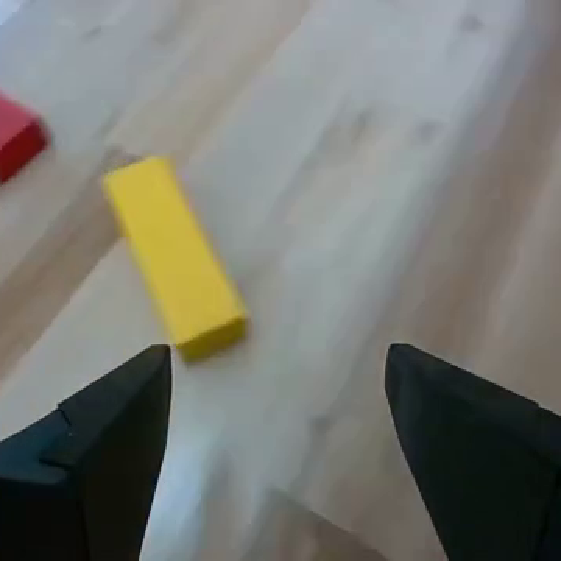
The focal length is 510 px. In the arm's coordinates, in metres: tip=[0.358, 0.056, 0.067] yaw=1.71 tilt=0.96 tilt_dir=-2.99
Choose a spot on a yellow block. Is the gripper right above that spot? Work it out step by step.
Yellow block: pixel (192, 290)
Going straight down, the gripper lands at: (266, 448)
Offset right in the image ≈ -0.023 m
Offset up in the image ≈ 0.045 m
Image right, in the arm's axes = (cos(yaw), sin(yaw)) = (cos(1.71), sin(1.71)) = (-0.139, 0.990)
Image up, in the arm's axes = (-sin(yaw), cos(yaw)) = (-0.990, -0.139)
Move = offset right × image right + offset up × image up = -0.023 × (-0.139, 0.990) + 0.045 × (-0.990, -0.139) = (-0.041, -0.029) m
New position = tip + move = (0.358, 0.056) + (-0.041, -0.029) = (0.317, 0.027) m
Distance to move = √((-0.041)² + (-0.029)²) = 0.050 m
Lined up (within 0.02 m)? 0.050 ≥ 0.02, so no
